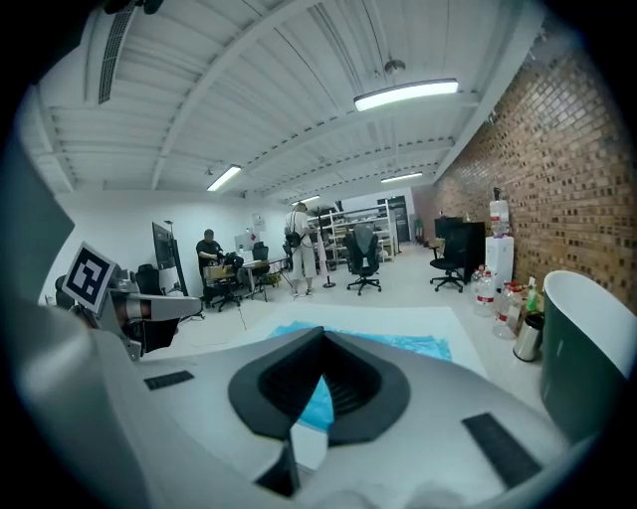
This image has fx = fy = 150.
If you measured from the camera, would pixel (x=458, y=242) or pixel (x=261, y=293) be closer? pixel (x=458, y=242)
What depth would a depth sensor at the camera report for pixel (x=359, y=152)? about 2.93 m
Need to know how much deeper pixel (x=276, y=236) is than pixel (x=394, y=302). about 3.13 m
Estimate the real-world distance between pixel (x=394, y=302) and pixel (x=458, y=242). about 1.43 m
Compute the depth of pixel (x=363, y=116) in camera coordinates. about 1.64 m
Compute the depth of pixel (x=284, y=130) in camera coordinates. about 1.97 m
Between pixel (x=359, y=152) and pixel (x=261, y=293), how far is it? about 3.88 m
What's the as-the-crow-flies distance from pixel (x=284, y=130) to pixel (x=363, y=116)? about 1.24 m
